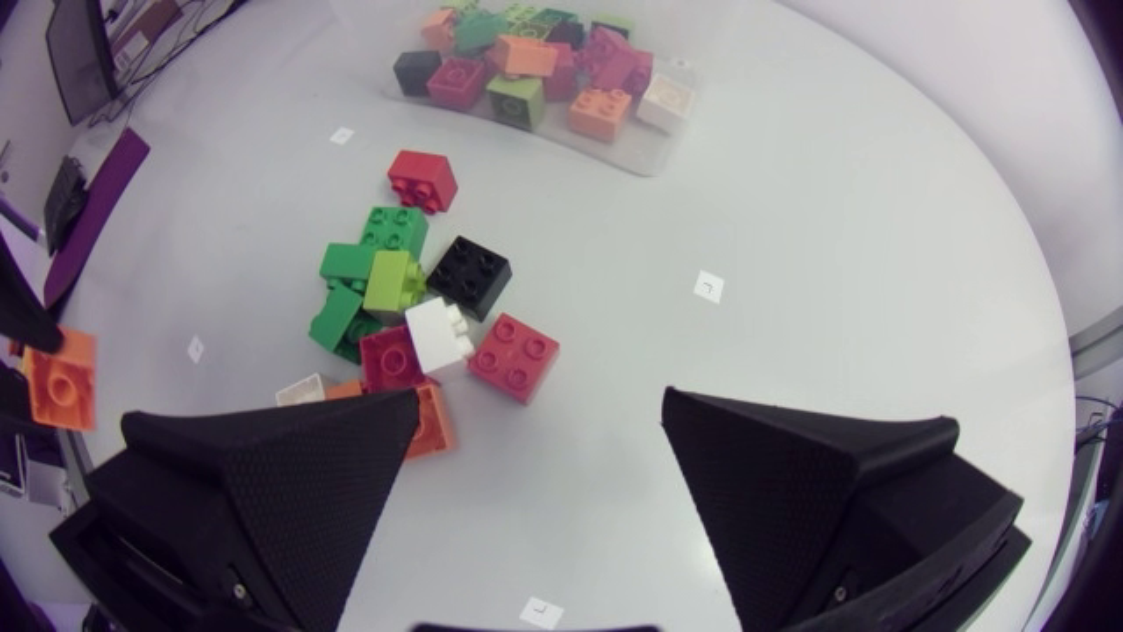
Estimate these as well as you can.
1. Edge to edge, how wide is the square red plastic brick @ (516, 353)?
~3.2 cm
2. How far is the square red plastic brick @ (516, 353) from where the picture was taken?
~18.0 cm
